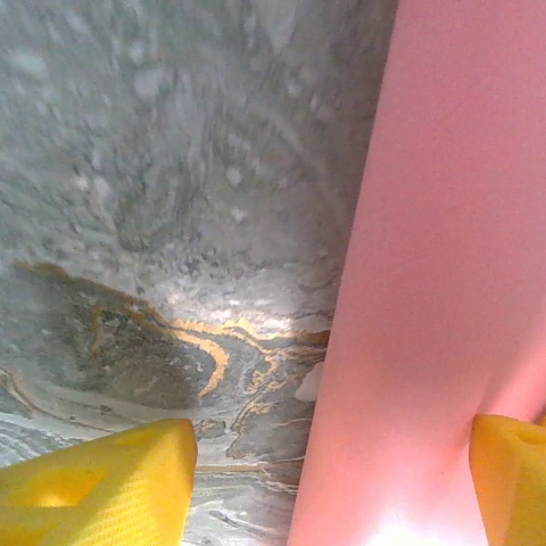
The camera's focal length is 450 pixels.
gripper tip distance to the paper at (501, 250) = 5.2 cm
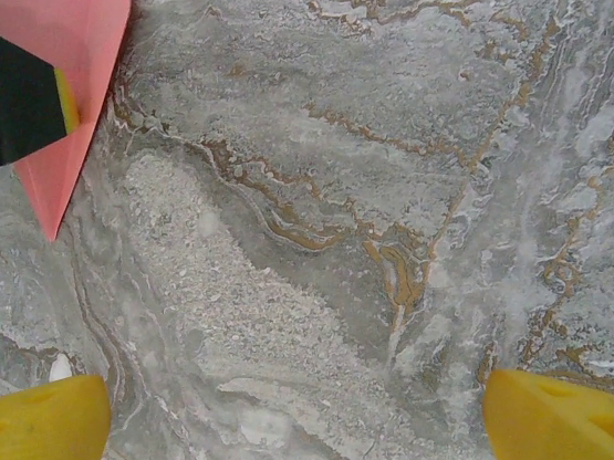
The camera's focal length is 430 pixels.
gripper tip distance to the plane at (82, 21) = 27.6 cm
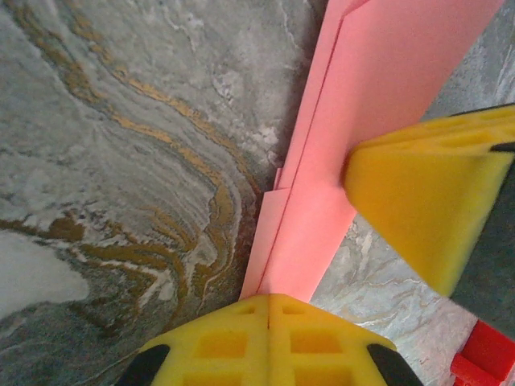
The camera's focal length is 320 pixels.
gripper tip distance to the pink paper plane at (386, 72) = 7.9 cm
